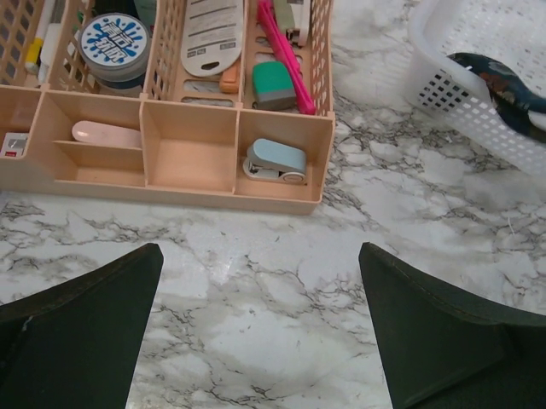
The physical width of the stapler near column 271, row 161 comes out to 0.060 metres.
Taking depth into account, the stapler near column 271, row 161 and the organiser near column 198, row 129 are 0.075 metres apart.
